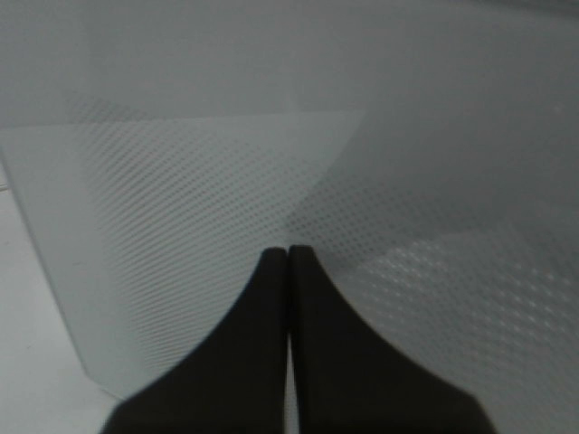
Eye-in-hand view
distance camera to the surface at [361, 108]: 10.2 cm
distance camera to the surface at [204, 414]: 5.5 cm
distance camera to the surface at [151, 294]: 18.3 cm
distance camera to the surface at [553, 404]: 10.8 cm
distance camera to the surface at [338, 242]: 12.1 cm
